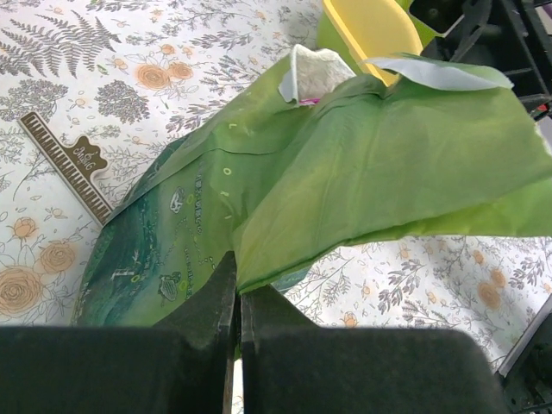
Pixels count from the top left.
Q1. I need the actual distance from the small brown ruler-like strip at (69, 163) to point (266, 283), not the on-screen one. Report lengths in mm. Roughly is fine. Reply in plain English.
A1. The straight-line distance between the small brown ruler-like strip at (69, 163) and point (266, 283) is 317 mm.

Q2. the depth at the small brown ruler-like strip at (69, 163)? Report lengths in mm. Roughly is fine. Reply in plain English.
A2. Measured from the camera, the small brown ruler-like strip at (69, 163) is 341 mm away.

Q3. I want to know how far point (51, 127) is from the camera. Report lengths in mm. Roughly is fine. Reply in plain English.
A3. The picture puts point (51, 127) at a depth of 359 mm.

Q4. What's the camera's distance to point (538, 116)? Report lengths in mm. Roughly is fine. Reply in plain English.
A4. Looking through the camera, point (538, 116) is about 270 mm away.

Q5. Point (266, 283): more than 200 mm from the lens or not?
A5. No.

